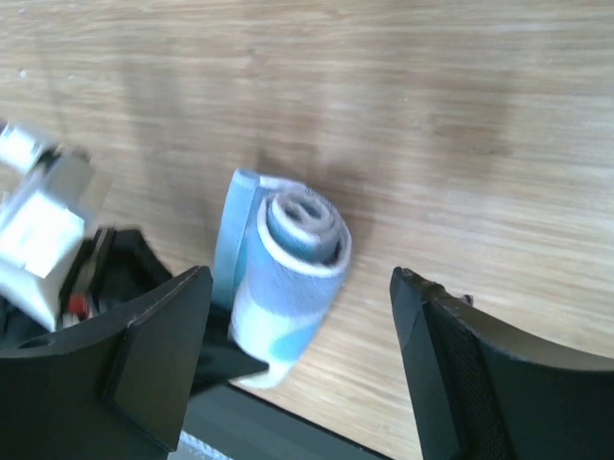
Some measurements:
the depth at the surface at (281, 336), in cm?
Answer:
About 22.5 cm
How far is the surface at (160, 411) to the surface at (61, 359), in cm?
Answer:
About 4.9 cm
Depth reading at the surface at (160, 411), in cm?
Answer:
About 10.1 cm
Looking at this photo, is the surface at (471, 376) farther from the camera than the surface at (425, 97)?
Answer:
No
